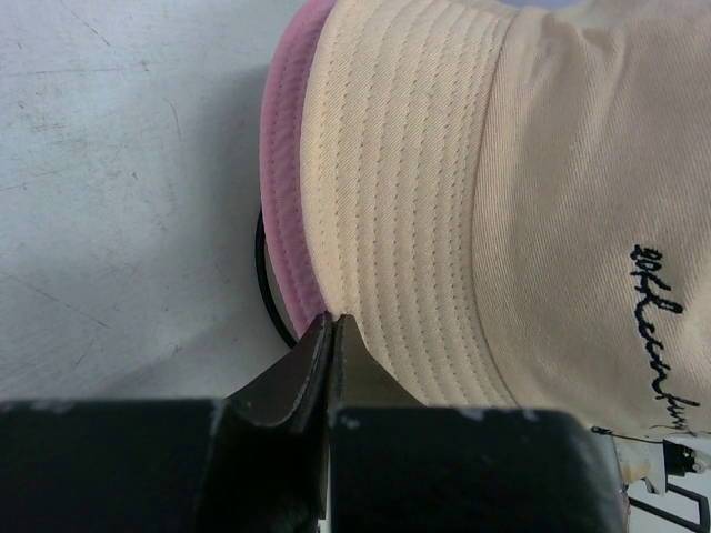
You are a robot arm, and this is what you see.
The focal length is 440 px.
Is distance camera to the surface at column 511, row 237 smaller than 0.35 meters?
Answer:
Yes.
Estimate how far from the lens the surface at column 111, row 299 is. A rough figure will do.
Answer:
About 0.18 meters.
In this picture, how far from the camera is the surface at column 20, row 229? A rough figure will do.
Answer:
About 0.16 meters.
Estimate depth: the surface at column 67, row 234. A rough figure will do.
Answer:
About 0.17 meters.
